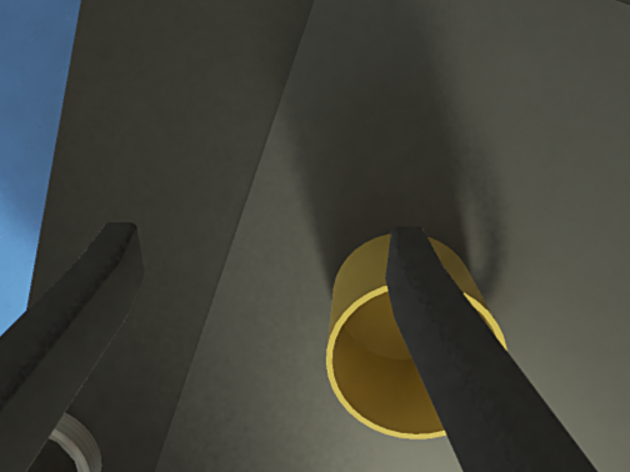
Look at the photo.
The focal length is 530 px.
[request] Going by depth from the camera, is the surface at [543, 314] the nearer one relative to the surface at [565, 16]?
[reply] no
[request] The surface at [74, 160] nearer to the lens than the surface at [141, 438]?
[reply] yes
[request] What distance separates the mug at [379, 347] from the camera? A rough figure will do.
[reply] It's 36 centimetres away.
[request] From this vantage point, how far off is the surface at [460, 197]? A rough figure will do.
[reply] 33 centimetres, roughly.
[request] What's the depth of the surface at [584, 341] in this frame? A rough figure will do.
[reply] The surface at [584, 341] sits about 35 centimetres away.
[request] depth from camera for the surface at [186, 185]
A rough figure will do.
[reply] Close to 34 centimetres.
